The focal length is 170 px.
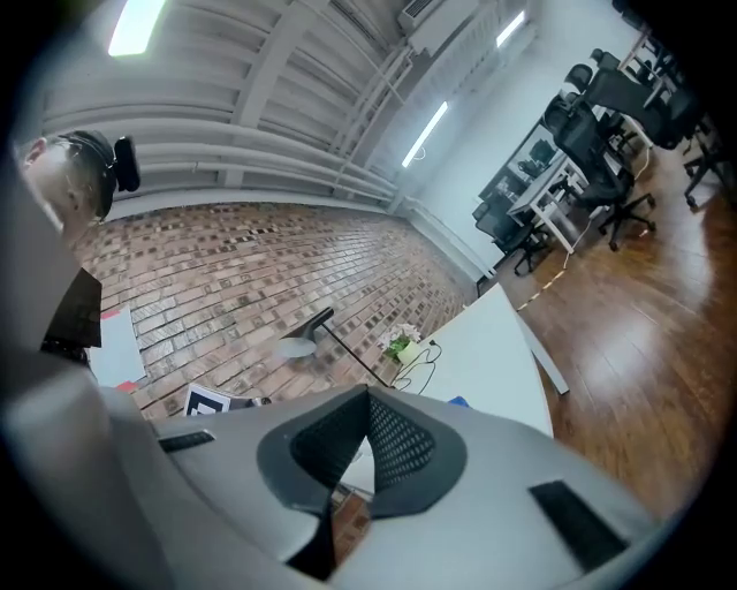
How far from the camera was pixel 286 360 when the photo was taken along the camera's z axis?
60.2cm

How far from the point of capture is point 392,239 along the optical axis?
225.9cm

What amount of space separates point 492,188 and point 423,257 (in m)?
2.314

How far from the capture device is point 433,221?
3453 mm

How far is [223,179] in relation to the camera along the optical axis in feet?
3.325

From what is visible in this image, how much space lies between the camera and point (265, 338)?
610 mm

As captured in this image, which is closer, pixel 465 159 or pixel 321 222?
pixel 321 222

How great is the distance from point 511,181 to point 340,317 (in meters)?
4.115

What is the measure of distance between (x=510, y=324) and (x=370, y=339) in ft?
2.154

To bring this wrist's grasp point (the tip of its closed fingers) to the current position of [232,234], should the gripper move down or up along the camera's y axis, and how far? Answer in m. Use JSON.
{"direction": "up", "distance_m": 0.394}

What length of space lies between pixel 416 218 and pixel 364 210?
1.714m

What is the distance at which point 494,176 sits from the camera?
8.542ft

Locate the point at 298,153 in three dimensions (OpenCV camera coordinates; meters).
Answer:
(-0.630, -1.293, 1.297)

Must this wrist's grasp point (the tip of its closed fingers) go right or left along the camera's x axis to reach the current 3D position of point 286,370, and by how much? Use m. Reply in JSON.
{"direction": "left", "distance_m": 0.290}

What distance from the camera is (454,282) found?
255.7 centimetres

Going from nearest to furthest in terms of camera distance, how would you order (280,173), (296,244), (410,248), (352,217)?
(296,244) < (280,173) < (352,217) < (410,248)

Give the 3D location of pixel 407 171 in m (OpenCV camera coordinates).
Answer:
(0.792, -2.399, 2.962)

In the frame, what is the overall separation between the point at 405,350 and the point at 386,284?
2.153ft

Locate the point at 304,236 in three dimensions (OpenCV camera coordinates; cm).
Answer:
(-45.5, -41.3, 120.1)

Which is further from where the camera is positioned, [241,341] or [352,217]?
[352,217]

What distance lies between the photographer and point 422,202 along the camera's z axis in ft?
11.352

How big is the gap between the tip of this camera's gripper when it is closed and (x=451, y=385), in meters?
0.426

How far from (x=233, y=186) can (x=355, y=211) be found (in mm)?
1505

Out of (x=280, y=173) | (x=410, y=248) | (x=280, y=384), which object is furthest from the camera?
(x=410, y=248)

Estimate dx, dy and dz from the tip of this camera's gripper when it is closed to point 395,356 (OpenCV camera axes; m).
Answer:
(0.164, 0.295, 0.806)

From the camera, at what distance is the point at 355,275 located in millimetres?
1220

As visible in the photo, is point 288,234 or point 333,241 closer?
point 288,234
